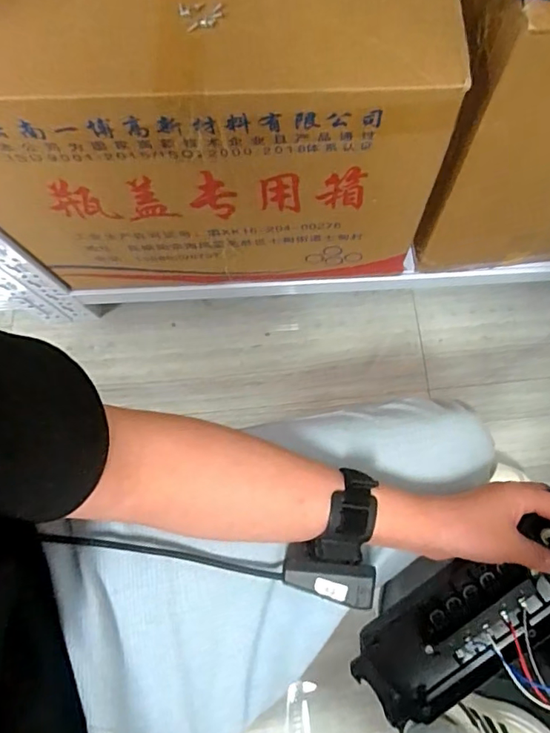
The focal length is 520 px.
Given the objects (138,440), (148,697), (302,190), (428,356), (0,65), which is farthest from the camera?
(428,356)

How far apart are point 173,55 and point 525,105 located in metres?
0.37

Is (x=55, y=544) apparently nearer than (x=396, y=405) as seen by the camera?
Yes

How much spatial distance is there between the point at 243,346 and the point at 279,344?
72 mm

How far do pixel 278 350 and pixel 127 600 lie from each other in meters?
0.69

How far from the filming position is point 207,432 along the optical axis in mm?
380

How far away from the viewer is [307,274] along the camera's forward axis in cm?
88.5

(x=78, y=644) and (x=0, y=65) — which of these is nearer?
(x=78, y=644)

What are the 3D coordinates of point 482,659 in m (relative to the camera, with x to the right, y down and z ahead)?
(0.183, 0.254, 0.447)

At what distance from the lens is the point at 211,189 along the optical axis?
62.7 centimetres

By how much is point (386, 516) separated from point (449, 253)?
58.8 centimetres

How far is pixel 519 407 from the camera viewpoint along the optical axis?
3.196ft

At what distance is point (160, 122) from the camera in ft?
1.69

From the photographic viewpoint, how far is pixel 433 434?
44.9 centimetres

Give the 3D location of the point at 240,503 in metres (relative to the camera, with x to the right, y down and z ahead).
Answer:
(-0.022, 0.096, 0.377)

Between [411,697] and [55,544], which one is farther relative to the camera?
[411,697]

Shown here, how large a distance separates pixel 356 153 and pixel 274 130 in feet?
0.32

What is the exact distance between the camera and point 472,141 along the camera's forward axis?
0.57m

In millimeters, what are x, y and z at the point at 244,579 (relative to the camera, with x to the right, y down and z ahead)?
(-21, 163, 414)

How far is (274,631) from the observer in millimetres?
430

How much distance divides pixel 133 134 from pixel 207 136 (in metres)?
0.07

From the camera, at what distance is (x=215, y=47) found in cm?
49.8

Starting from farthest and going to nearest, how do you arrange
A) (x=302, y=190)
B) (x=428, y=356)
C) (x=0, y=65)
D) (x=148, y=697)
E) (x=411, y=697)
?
1. (x=428, y=356)
2. (x=302, y=190)
3. (x=0, y=65)
4. (x=411, y=697)
5. (x=148, y=697)
